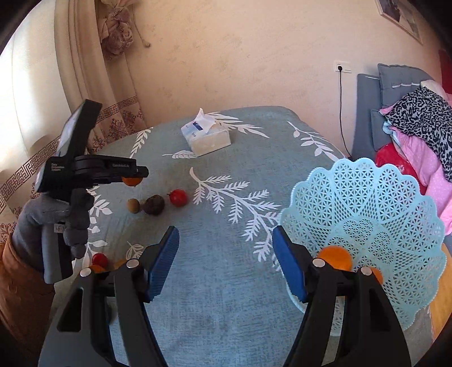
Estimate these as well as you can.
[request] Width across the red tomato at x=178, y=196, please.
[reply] My estimate is 1.1 inches.
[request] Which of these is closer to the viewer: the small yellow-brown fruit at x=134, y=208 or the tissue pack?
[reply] It's the small yellow-brown fruit.
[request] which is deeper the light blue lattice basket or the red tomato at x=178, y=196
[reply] The red tomato is the more distant one.
